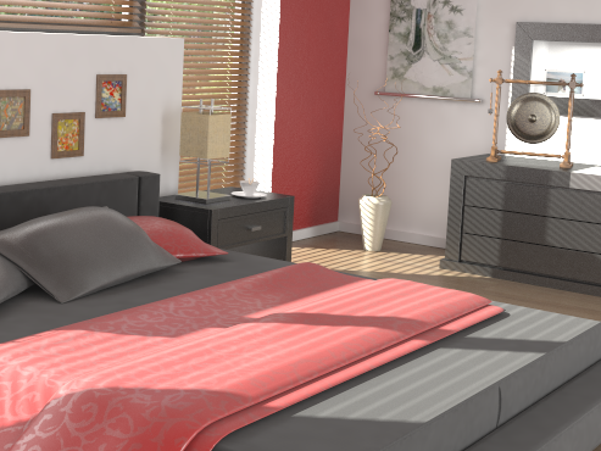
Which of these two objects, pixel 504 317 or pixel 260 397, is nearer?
pixel 260 397

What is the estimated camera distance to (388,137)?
6804mm

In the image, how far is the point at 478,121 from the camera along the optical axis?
6.48m

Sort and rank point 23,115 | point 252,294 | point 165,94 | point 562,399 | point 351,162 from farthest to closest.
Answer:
1. point 351,162
2. point 165,94
3. point 23,115
4. point 252,294
5. point 562,399

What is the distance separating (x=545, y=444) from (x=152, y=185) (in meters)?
2.51

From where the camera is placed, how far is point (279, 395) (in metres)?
2.75

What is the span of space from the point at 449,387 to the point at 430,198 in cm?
377

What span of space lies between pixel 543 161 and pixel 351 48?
147 centimetres

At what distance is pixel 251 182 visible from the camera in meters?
5.39

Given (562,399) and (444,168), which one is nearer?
(562,399)

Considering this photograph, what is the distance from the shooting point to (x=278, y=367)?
2.88 meters

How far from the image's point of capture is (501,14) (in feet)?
20.7

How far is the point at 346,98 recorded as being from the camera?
693cm

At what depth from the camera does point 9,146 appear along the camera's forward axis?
443 cm

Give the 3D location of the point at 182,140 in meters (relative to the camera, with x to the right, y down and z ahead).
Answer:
(-0.57, -0.41, 5.19)

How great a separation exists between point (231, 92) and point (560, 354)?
317cm

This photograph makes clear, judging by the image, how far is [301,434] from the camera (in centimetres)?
256

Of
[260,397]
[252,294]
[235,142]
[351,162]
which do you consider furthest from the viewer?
[351,162]

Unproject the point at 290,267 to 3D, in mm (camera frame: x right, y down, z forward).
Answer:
(-39, 158, 4142)

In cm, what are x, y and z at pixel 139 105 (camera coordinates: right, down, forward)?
(-77, -57, 510)

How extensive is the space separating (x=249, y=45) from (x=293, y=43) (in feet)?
0.85

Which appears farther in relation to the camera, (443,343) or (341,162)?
(341,162)

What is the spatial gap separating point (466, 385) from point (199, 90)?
10.8 feet
